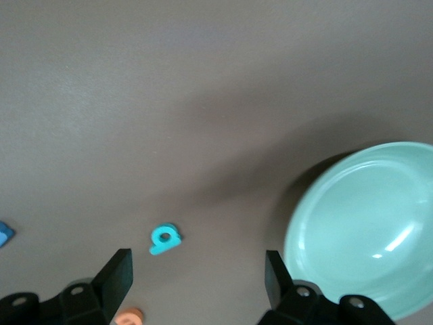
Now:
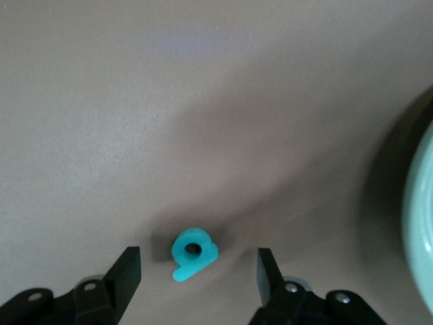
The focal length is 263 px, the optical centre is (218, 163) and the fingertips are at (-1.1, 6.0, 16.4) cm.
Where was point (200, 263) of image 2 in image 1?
[169, 245]
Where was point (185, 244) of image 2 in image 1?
[160, 233]
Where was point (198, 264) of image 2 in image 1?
[168, 245]
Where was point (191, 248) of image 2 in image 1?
[164, 235]
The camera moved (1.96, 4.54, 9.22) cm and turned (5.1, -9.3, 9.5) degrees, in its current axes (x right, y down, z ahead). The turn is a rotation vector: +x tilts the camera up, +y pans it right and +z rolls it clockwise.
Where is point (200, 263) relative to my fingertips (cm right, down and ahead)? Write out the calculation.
In image 1: (169, 245)
Lens distortion: small
Corrected for the turn = (169, 245) rotated by (-5.1, 9.3, -9.5) degrees = (228, 274)
Disparity in x = 228 − 200 = 28 px
Pixels from centre = 228 − 218 = 10 px
Depth = (focal length × move right − pixels from centre × move ahead) ÷ disparity = (263 × 1.96 − 10 × 9.22) ÷ 28 = (515.48 − 92.2) ÷ 28 = 423.28 ÷ 28 = 15.1 cm
Right of the camera = (x − centre x) × depth ÷ focal length = (200 − 218) × 15.1 ÷ 263 = -1.0 cm
Down from the camera = (y − centre y) × depth ÷ focal length = (263 − 163) × 15.1 ÷ 263 = 5.7 cm
From the fingertips = (right, down, depth) − fingertips = (-1.0, 5.7, 15.1) − (-1.1, 6.0, 16.4) = (0.1, -0.3, -1.3) cm
Between the fingers? yes
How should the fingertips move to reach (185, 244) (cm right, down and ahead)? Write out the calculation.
In image 1: (160, 233)
Lens distortion: small
Corrected for the turn = (160, 233) rotated by (-5.1, 9.3, -9.5) degrees = (217, 262)
Disparity in x = 217 − 185 = 32 px
Pixels from centre = 217 − 218 = -1 px
Depth = (focal length × move right − pixels from centre × move ahead) ÷ disparity = (263 × 1.96 − (-1) × 9.22) ÷ 32 = (515.48 − (-9.22)) ÷ 32 = 524.7 ÷ 32 = 16.4 cm
Right of the camera = (x − centre x) × depth ÷ focal length = (185 − 218) × 16.4 ÷ 263 = -2.1 cm
Down from the camera = (y − centre y) × depth ÷ focal length = (244 − 163) × 16.4 ÷ 263 = 5.1 cm
From the fingertips = (right, down, depth) − fingertips = (-2.1, 5.1, 16.4) − (-1.1, 6.0, 16.4) = (-1.0, -0.9, 0.0) cm
Between the fingers? yes
